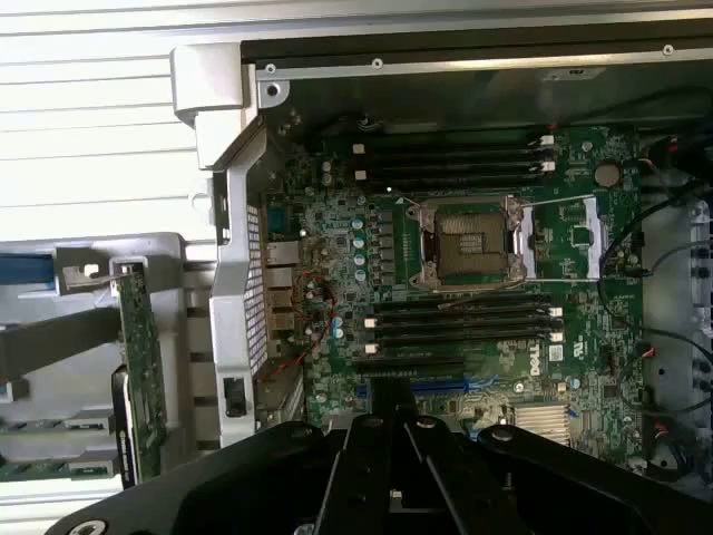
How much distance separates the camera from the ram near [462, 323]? 362 mm
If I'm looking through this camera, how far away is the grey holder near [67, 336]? 316 mm
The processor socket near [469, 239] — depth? 359 mm
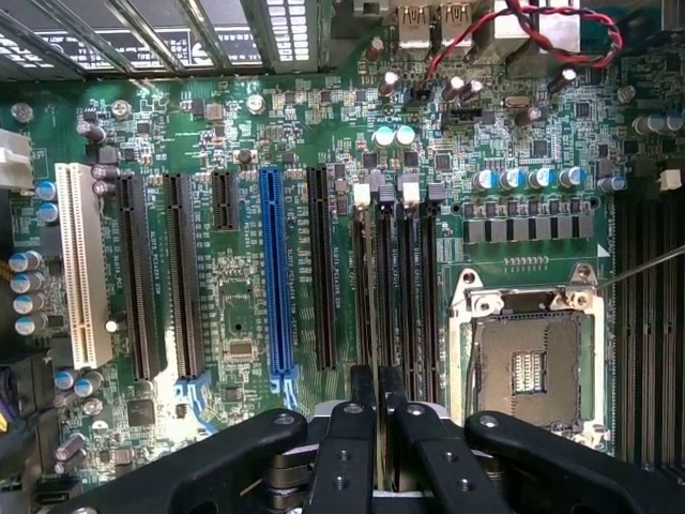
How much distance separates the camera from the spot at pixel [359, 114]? 190 mm
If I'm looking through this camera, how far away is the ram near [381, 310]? 194 mm
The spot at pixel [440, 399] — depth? 200 mm
